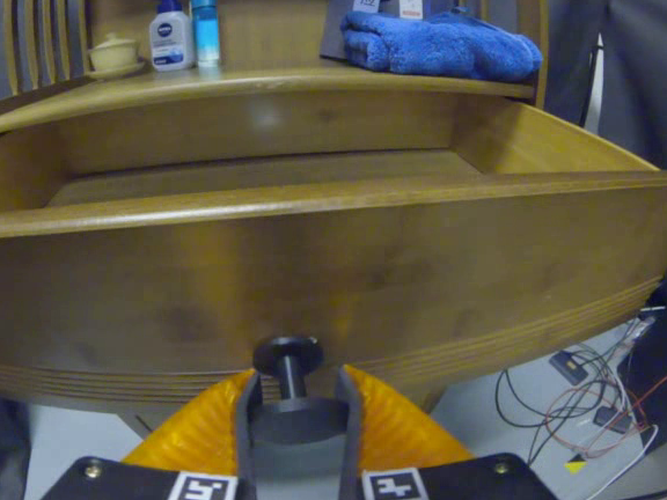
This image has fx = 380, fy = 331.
(1) how far away is the small lidded cup seen at (114, 54) from the drawer seen at (257, 287)
Tell me briefly.
Solution: Estimated: 50.2 cm.
(2) how far away is the spot at (444, 157) from the folded blue towel seen at (440, 45)
Tell me briefly.
Solution: Estimated: 17.9 cm.
(3) how far away is the dark knob seen at (288, 359) from the countertop seen at (246, 85)
Tell me briefly.
Solution: Estimated: 22.5 cm.
(4) how far away is the spot at (595, 201) from the spot at (588, 274)
Tell me briefly.
Solution: Estimated: 5.4 cm.
(5) how far away is the spot at (320, 212) from the spot at (607, 282)
Tell me briefly.
Solution: Estimated: 18.5 cm.
(6) how far away is the spot at (257, 45) from the spot at (498, 461)
Tell me briefly.
Solution: Estimated: 65.1 cm.
(7) For this image, determine the depth of the countertop seen at (246, 85). Tell me briefly.
Solution: Somewhere near 25.2 cm.
(8) what depth is the dark knob seen at (288, 359) at
Tell me briefly.
Solution: Around 13.9 cm.
